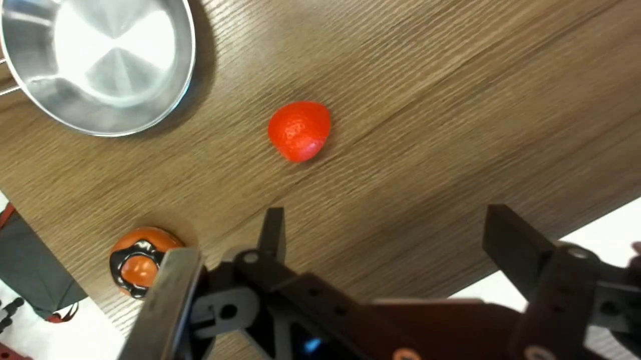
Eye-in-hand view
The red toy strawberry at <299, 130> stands 3.4 centimetres high.
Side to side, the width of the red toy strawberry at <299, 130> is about 4.6 centimetres.
